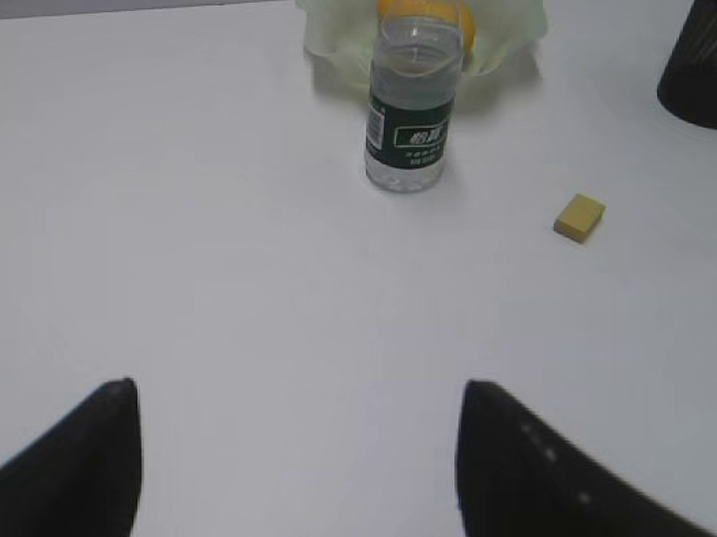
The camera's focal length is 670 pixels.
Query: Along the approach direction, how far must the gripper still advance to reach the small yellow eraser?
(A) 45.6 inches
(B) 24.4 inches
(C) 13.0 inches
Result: (C) 13.0 inches
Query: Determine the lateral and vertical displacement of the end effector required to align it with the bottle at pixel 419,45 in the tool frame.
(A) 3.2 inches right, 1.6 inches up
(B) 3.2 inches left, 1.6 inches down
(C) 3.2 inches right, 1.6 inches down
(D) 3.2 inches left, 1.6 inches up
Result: (A) 3.2 inches right, 1.6 inches up
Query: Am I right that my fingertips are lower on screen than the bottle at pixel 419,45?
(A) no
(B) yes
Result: (B) yes
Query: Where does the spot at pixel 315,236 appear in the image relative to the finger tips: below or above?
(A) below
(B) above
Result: (B) above
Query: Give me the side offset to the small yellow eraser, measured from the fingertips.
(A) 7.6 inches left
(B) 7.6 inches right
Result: (B) 7.6 inches right
